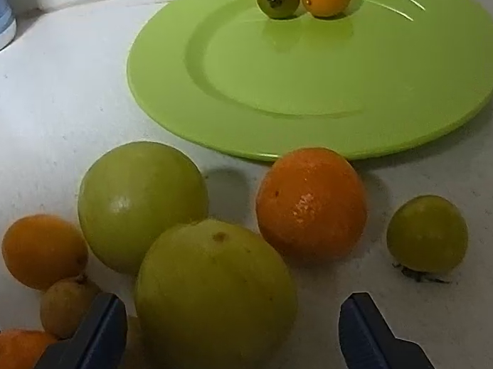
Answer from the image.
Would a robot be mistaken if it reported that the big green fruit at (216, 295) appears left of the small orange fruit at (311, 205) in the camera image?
No.
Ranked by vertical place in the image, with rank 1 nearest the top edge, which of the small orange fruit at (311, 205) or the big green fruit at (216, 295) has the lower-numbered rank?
The small orange fruit.
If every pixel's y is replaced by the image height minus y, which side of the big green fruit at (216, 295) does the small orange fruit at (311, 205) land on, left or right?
Right.
